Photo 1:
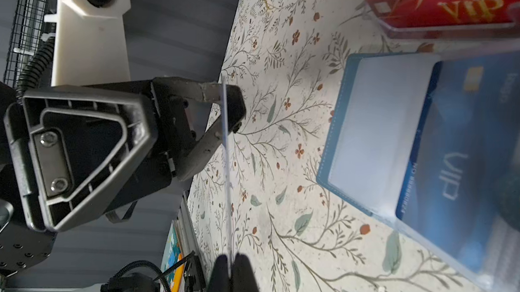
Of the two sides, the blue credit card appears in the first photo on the right.
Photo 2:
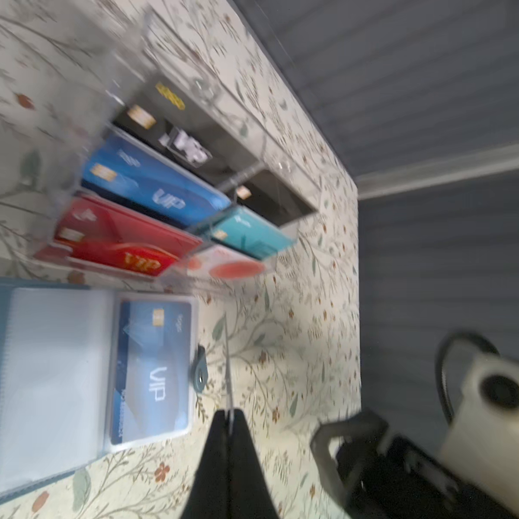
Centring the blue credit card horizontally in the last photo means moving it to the right.
